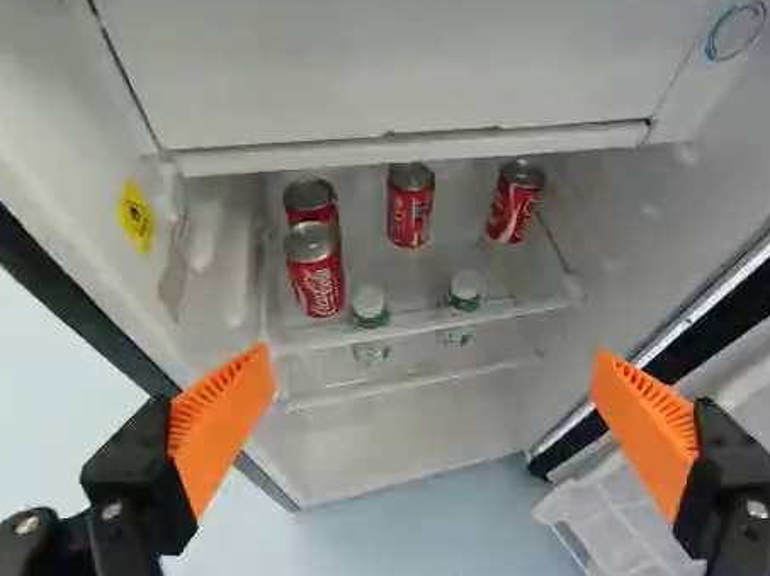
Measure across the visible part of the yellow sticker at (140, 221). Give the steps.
True size ≈ 3.0 cm
Opposite edges: (120, 194), (152, 238)
Size in the image = √((152 − 120)² + (238 − 194)²) = 54 px
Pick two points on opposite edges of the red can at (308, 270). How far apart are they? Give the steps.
True size ≈ 5.1 cm
Opposite edges: (290, 273), (342, 265)
Size in the image = √((342 − 290)² + (273 − 265)²) = 53 px
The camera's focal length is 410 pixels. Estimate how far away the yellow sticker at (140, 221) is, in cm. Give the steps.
Depth = focal length × true size / size in the image = 410 × 3.0 / 54 = 22.8 cm
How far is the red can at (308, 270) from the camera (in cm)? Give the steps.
Depth = focal length × true size / size in the image = 410 × 5.1 / 53 = 39.5 cm
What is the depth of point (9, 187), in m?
0.140
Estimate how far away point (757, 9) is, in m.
0.251
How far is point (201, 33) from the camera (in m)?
0.183
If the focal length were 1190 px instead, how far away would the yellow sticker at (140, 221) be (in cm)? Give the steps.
Depth = focal length × true size / size in the image = 1190 × 3.0 / 54 = 66.1 cm
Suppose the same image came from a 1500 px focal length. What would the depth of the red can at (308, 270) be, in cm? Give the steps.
Depth = focal length × true size / size in the image = 1500 × 5.1 / 53 = 144.3 cm
